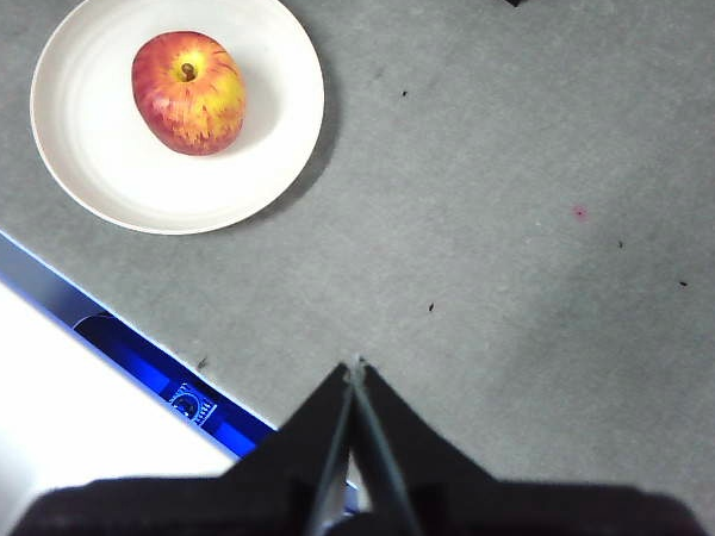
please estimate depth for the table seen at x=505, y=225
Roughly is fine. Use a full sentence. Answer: From the lens, the table seen at x=505, y=225 is about 393 mm away.
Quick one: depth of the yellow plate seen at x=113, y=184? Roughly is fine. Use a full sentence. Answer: Measured from the camera, the yellow plate seen at x=113, y=184 is 374 mm away.
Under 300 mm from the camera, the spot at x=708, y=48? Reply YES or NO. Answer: NO
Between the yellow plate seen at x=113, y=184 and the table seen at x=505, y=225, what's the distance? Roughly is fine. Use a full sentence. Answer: The actual distance between the yellow plate seen at x=113, y=184 and the table seen at x=505, y=225 is close to 279 mm.
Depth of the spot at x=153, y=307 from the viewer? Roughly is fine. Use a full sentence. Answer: The picture puts the spot at x=153, y=307 at a depth of 368 mm.
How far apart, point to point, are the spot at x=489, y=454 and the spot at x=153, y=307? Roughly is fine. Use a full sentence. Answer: The 3D distance between the spot at x=489, y=454 and the spot at x=153, y=307 comes to 248 mm.
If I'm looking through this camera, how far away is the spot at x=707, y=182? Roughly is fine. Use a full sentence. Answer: The range from the camera to the spot at x=707, y=182 is 405 mm.
